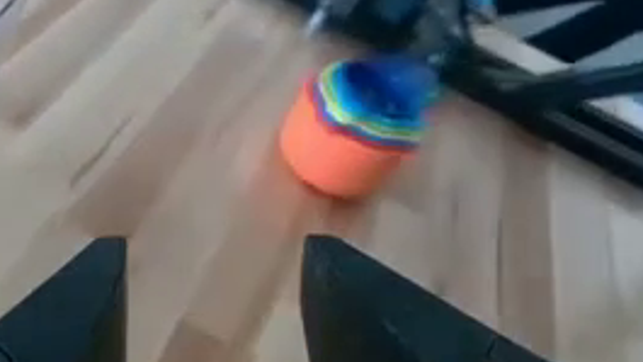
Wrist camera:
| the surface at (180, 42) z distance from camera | 0.60 metres |
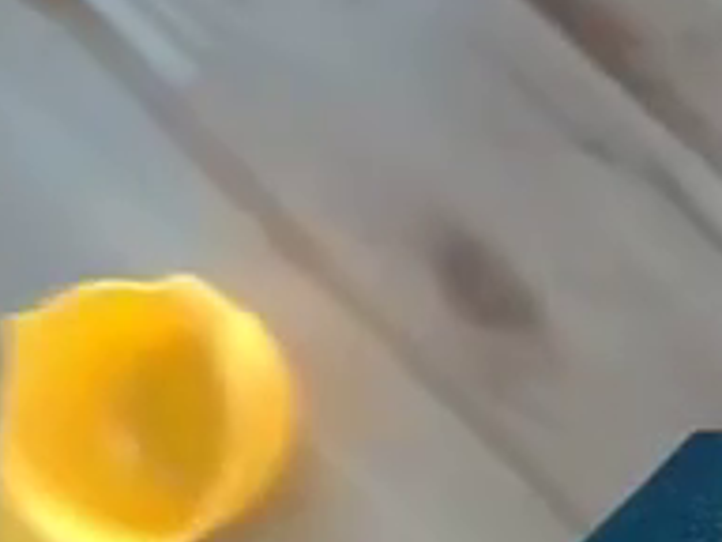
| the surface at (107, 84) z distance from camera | 0.39 metres |
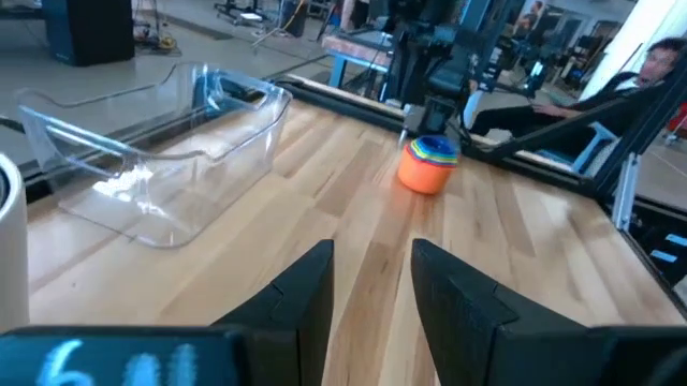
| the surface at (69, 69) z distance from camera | 2.79 metres |
